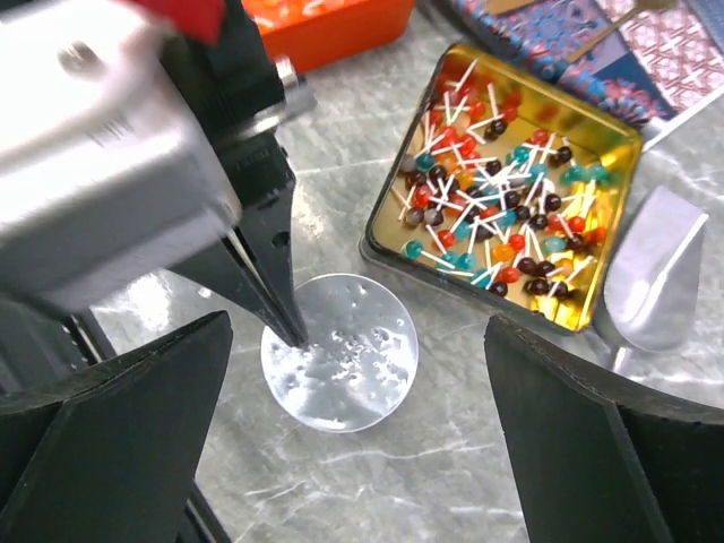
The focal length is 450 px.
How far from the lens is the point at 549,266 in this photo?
13.76 inches

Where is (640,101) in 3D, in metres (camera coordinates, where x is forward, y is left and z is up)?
(0.406, -0.249, 0.155)

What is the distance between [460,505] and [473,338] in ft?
0.408

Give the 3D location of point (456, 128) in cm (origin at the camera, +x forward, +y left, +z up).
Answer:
(36.1, -7.0, 11.4)

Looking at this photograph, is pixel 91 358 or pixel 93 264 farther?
pixel 91 358

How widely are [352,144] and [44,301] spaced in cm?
30.8

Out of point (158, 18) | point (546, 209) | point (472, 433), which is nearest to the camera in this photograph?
point (158, 18)

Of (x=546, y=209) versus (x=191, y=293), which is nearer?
(x=191, y=293)

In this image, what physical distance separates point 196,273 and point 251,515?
9.01 inches

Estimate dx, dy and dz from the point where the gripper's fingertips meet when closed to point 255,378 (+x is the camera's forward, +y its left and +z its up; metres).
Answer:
(0.173, 0.079, -0.061)

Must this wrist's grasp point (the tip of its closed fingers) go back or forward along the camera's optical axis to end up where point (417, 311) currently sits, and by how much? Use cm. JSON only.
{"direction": "forward", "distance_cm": 19.9}

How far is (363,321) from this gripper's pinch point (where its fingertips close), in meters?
0.093

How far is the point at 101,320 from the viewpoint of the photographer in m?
0.313

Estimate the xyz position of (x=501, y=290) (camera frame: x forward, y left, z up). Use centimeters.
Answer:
(34.2, -10.0, -1.6)

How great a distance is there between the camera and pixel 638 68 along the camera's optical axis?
0.411m

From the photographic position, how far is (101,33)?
6.9 cm

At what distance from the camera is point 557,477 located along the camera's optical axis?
0.297ft

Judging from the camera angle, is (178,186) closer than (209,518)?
Yes

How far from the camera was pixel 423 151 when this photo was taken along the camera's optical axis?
1.153ft

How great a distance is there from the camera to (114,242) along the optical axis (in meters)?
0.073

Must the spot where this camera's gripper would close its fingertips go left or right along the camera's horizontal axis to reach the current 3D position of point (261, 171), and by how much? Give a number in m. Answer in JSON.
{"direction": "left", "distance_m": 0.026}

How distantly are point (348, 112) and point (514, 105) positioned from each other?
0.138 metres

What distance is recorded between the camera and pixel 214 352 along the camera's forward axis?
0.136 m

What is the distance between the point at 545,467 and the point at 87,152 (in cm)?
10.4

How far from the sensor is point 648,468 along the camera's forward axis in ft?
0.198

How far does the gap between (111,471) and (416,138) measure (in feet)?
1.045

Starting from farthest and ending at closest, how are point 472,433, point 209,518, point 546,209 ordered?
point 546,209, point 472,433, point 209,518
